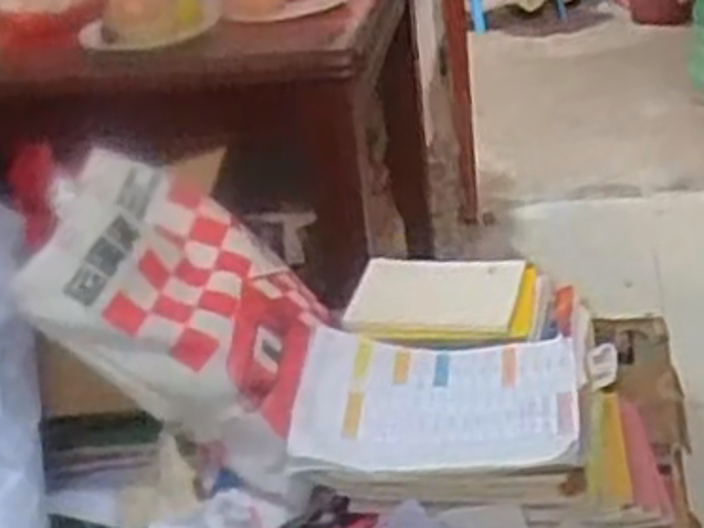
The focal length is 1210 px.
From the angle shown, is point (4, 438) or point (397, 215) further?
point (397, 215)

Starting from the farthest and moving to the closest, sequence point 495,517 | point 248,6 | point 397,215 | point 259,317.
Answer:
point 397,215, point 248,6, point 259,317, point 495,517

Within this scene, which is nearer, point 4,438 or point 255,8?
point 4,438

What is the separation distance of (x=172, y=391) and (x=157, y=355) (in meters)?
0.043

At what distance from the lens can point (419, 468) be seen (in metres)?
1.221

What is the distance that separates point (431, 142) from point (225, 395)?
165.9 centimetres

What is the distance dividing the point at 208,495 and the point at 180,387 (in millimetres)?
123

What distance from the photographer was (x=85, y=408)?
1401 millimetres

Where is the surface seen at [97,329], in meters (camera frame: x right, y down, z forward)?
(-0.275, 0.070, 1.304)

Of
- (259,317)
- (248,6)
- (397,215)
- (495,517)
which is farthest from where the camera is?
(397,215)

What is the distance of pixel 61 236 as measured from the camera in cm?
140.5

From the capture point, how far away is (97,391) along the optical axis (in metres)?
1.392

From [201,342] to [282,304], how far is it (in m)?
0.126

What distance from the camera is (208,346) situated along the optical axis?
4.348 feet

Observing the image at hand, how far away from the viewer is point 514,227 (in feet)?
9.694

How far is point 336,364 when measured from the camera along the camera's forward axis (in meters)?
1.366

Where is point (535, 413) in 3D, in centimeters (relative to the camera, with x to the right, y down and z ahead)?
(19.5, 16.0, 128.9)

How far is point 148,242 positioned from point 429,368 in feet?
1.219

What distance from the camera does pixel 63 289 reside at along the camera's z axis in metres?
1.324

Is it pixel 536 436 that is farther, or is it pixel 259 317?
pixel 259 317

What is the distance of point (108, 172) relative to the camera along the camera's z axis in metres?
1.575

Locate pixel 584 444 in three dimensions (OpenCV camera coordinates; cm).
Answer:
(24.0, 18.6, 124.6)

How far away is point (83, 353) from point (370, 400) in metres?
0.316
